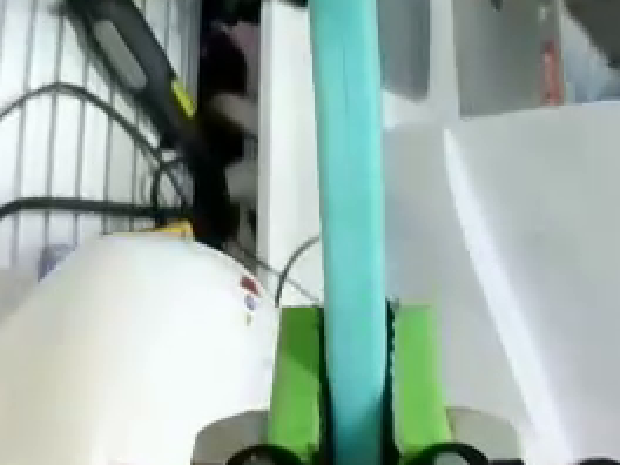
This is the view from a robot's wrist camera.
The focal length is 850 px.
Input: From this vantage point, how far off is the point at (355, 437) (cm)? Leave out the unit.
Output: 12.7
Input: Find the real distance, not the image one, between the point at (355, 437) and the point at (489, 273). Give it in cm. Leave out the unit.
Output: 51.2
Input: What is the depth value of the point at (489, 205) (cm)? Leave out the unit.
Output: 59.8
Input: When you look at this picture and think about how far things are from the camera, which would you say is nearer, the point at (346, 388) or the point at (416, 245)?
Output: point at (346, 388)
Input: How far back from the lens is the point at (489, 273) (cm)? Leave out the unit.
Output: 62.3
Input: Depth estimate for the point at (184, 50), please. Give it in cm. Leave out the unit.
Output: 82.6
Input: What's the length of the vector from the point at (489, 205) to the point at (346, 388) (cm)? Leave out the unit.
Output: 49.0
